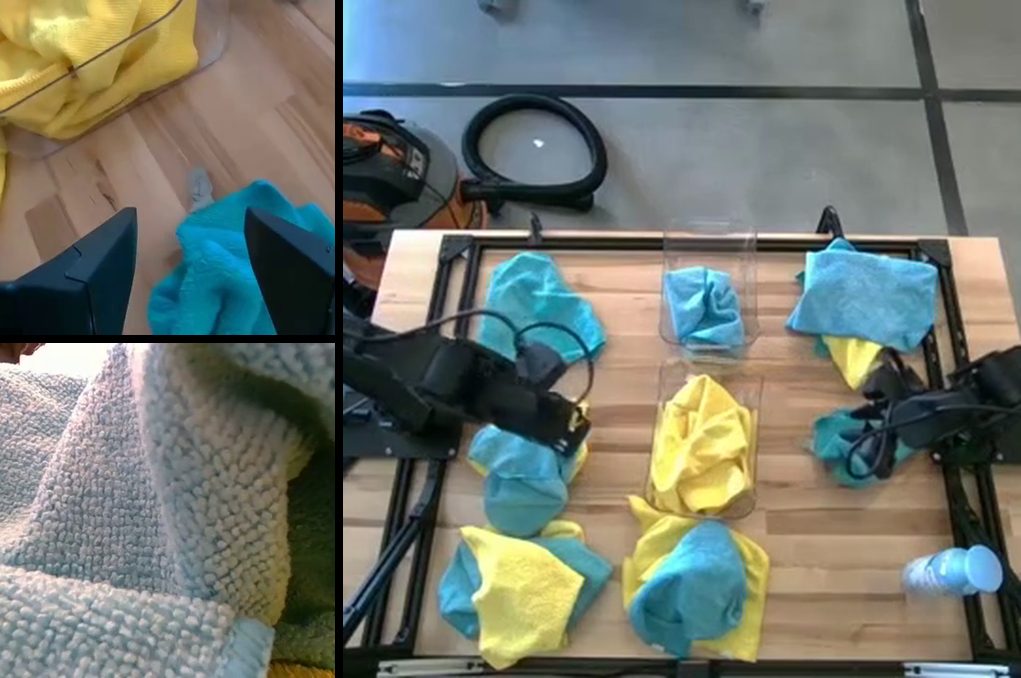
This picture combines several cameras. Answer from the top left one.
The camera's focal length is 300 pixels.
From the wrist camera view, is the loose teal towel at pixel (235, 271) on the gripper's left side? (yes/no) No
If the gripper were to line up with the yellow towel at pixel (63, 56), would it shift left or right? Left
For the hand to aim right at the loose teal towel at pixel (235, 271), up or down according to its camera? Down
Tell me the distance from the camera to the loose teal towel at pixel (235, 271). No need to be exact. Spell it out. One hundred ninety-seven millimetres
Am I supposed to move up or down in my camera frame to point at the yellow towel at pixel (63, 56)? Up
